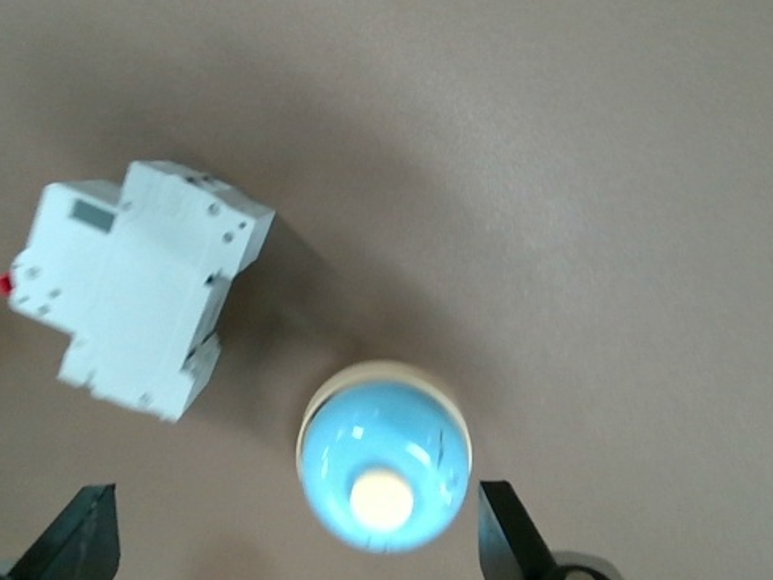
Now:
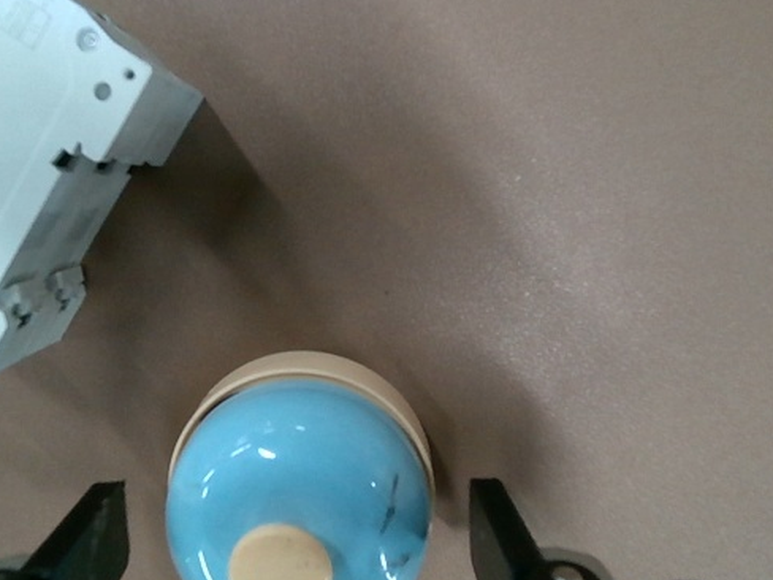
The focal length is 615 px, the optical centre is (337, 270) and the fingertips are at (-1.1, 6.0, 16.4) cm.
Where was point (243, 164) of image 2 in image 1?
[303, 245]
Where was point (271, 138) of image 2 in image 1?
[320, 227]
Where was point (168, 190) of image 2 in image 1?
[260, 272]
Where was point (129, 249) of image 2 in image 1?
[242, 315]
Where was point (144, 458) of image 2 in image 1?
[277, 450]
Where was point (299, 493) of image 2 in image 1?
[383, 452]
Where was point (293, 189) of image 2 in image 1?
[340, 256]
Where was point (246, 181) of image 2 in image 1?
[308, 256]
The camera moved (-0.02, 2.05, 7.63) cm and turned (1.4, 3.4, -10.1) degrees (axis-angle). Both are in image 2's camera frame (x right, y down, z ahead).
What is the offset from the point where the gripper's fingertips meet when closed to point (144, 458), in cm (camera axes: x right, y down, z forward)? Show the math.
Same point in image 1: (277, 450)
Lens distortion: small
Without the rotation = (277, 450) rotated by (-1.4, -3.4, 10.1) degrees = (207, 451)
Disparity in x = 207 - 144 = 63 px
Pixels from centre = 207 - 337 = -130 px
Depth = (focal length * move right - pixels from centre * move ahead) / disparity = (615 * (-0.02) - (-130) * 7.63) / 63 = (-12.3 - (-991.9)) / 63 = 979.6 / 63 = 15.5 cm
Right of the camera = (x - centre x) * depth / focal length = (144 - 337) * 15.5 / 615 = -4.9 cm
Down from the camera = (y - centre y) * depth / focal length = (458 - 270) * 15.5 / 615 = 4.7 cm
From the fingertips = (right, down, depth) - fingertips = (-4.9, 4.7, 15.5) - (-1.1, 6.0, 16.4) = (-3.8, -1.3, -0.9) cm
Between the fingers? maybe
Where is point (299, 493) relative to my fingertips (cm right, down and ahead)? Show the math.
Same point in image 1: (383, 452)
Lens distortion: small
Without the rotation = (383, 452) rotated by (-1.4, -3.4, 10.1) degrees = (313, 470)
Disparity in y = 470 - 493 = -23 px
Pixels from centre = 470 - 270 = 200 px
Depth = (focal length * move down - pixels from centre * move ahead) / disparity = (615 * 2.05 - 200 * 7.63) / (-23) = (1260.75 - 1526) / (-23) = -265.25 / (-23) = 11.5 cm
Right of the camera = (x - centre x) * depth / focal length = (299 - 337) * 11.5 / 615 = -0.7 cm
Down from the camera = (y - centre y) * depth / focal length = (493 - 270) * 11.5 / 615 = 4.2 cm
From the fingertips = (right, down, depth) - fingertips = (-0.7, 4.2, 11.5) - (-1.1, 6.0, 16.4) = (0.4, -1.8, -4.9) cm
Between the fingers? no
